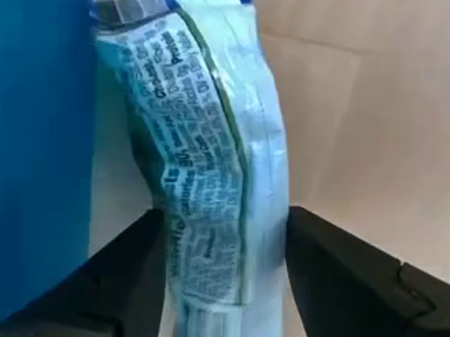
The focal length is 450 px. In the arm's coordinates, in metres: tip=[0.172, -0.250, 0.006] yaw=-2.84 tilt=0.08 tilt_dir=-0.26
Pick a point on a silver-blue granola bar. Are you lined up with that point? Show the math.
Silver-blue granola bar: pixel (198, 154)
Going straight down, the gripper lands at: (221, 221)
Gap right in the picture ≈ -0.006 m
Gap up in the picture ≈ 0.022 m
Picture right, in the arm's axes = (cos(yaw), sin(yaw)) = (cos(-2.84), sin(-2.84)) = (-0.955, -0.297)
Picture up, in the arm's axes = (-sin(yaw), cos(yaw)) = (0.297, -0.955)
Move = gap right · picture right + gap up · picture up = -0.006 · (-0.955, -0.297) + 0.022 · (0.297, -0.955) = (0.012, -0.019) m
New position = tip + move = (0.172, -0.250) + (0.012, -0.019) = (0.184, -0.269) m
Length of the move = √(0.012² + (-0.019)²) = 0.022 m
Lined up (within 0.02 m)? 0.022 ≥ 0.02, so no
